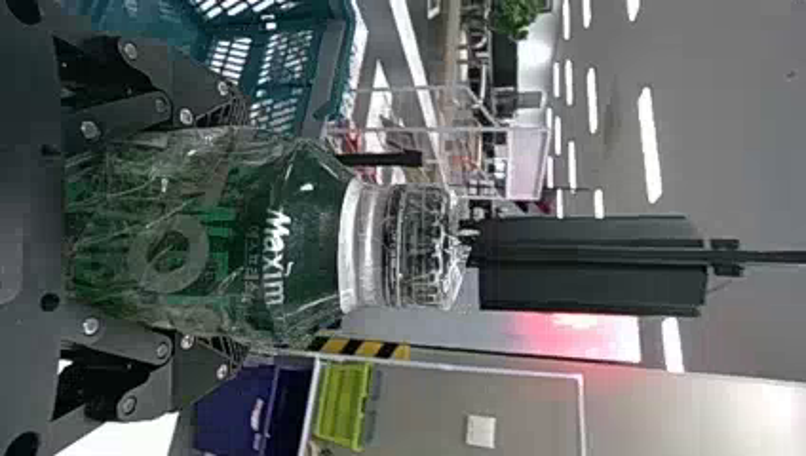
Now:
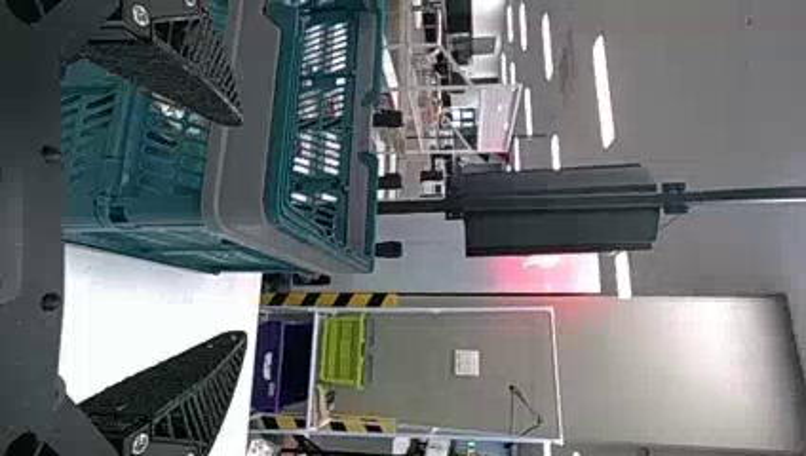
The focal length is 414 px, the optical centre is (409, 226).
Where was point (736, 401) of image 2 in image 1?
out of view
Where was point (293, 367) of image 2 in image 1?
[285, 418]
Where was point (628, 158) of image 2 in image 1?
[677, 215]
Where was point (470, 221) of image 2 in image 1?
[490, 270]
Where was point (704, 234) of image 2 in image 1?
[768, 304]
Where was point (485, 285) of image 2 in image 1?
[507, 344]
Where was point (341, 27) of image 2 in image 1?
[304, 35]
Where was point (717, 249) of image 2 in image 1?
[786, 323]
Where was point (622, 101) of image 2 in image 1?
[670, 155]
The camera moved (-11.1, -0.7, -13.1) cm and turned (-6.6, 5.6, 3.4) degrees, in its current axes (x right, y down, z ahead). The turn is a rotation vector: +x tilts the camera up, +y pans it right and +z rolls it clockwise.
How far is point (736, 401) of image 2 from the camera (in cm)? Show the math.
Same point in image 1: out of view, so can't triangulate
Depth by eye ~ 189.7 cm
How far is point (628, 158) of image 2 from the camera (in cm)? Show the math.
Same point in image 1: (677, 215)
Lens distortion: small
With the camera's turn undone = (677, 215) rotated by (6.6, -5.6, -3.4) degrees = (623, 155)
Parallax in x = 623 - 628 = -5 px, too small to triangulate
Depth by eye ~ 375.8 cm
